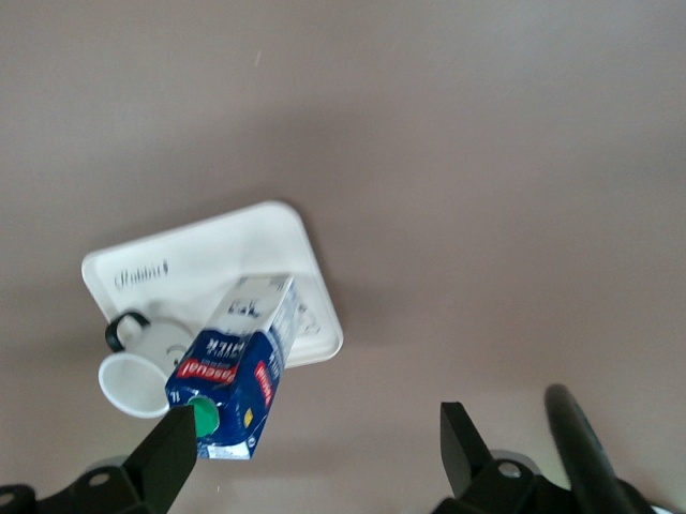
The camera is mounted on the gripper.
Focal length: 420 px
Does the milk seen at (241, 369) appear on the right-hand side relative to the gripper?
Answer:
no
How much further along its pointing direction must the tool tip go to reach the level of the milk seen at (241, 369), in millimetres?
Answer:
202
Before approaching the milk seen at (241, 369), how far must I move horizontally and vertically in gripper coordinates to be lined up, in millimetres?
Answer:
80 to the left and 64 down
